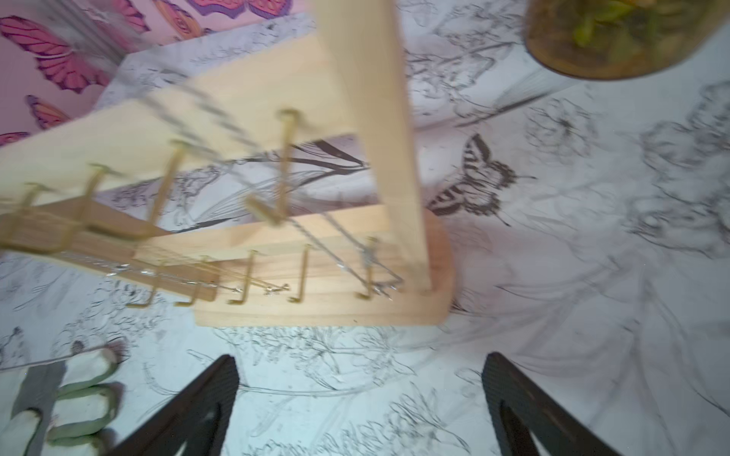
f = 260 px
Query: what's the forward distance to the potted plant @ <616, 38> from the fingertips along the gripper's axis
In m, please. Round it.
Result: About 0.18 m along the axis.
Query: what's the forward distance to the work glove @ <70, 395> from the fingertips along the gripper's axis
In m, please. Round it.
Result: About 0.10 m along the axis.
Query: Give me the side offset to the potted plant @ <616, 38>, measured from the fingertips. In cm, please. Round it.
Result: Best guess: 20 cm right.
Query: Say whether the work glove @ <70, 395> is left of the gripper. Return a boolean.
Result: true
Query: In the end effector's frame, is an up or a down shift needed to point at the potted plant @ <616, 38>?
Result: It's up.
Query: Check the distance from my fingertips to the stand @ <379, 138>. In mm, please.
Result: Something like 77 mm.
